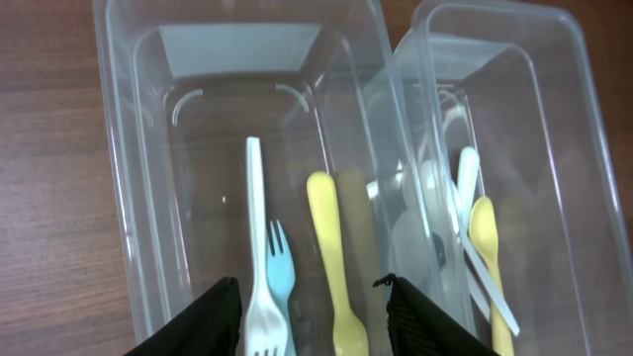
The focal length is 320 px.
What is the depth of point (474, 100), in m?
0.30
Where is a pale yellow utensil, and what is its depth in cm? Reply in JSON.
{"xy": [350, 334], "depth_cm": 23.1}
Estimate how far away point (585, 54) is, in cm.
21.3
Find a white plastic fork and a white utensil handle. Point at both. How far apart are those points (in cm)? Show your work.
White plastic fork: at (267, 327), depth: about 21.2 cm
White utensil handle: at (253, 148), depth: about 23.1 cm
Gap in the image plane: about 12.1 cm
Depth gap = 23.1 - 21.2 = 1.9 cm
Total distance = sqrt(gap in the image plane^2 + depth gap^2) = sqrt(12.1^2 + 1.9^2) = 12.2 cm
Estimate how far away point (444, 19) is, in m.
0.19
